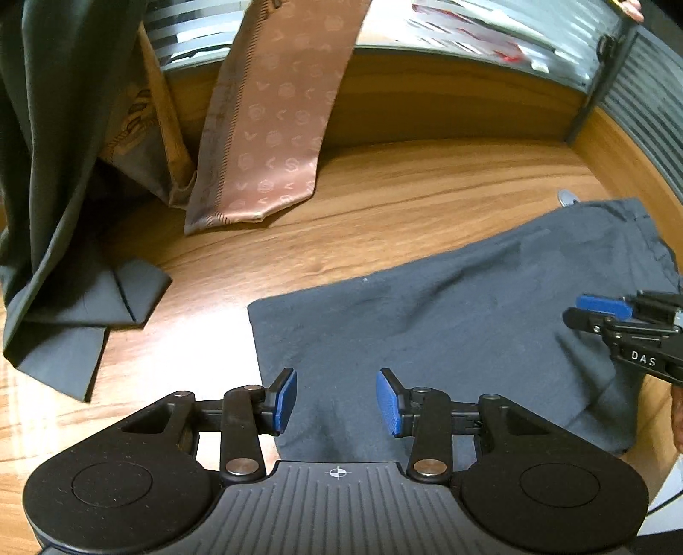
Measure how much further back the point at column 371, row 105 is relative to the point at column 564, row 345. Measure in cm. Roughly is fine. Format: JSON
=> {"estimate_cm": 6}
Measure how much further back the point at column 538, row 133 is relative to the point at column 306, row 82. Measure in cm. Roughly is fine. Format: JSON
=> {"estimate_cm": 17}
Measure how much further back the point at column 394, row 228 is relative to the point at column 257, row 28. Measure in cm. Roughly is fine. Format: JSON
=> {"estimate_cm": 10}
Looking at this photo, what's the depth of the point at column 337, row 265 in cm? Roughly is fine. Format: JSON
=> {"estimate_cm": 26}
